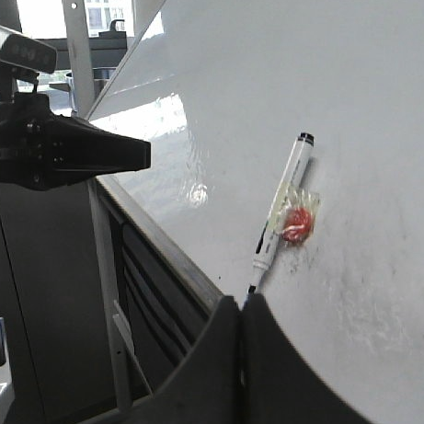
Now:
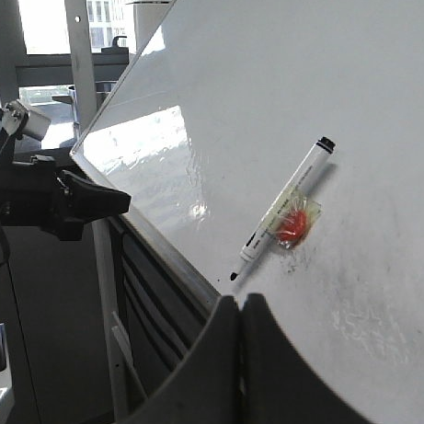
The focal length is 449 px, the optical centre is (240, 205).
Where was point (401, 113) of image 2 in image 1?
[408, 110]
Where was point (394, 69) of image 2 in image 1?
[400, 63]
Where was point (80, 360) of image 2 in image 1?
[81, 346]
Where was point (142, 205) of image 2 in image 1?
[142, 199]
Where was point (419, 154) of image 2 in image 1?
out of view
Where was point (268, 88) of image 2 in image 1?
[270, 80]
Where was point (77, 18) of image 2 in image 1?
[74, 5]
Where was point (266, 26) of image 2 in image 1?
[268, 14]
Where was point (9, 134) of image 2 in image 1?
moved
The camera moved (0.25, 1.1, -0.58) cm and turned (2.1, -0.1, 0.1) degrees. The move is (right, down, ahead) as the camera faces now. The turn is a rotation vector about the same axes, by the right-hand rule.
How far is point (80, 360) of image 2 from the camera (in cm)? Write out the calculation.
In image 1: (81, 346)
Lens distortion: small
With the camera's turn undone = (81, 346) rotated by (-2.1, 0.1, -0.1) degrees = (80, 364)
Disparity in y = 364 - 360 = 4 px, too small to triangulate
Estimated depth ~ 116.8 cm
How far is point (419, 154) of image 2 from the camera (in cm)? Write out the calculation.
In image 1: out of view, so can't triangulate
Estimated depth ~ 31.4 cm
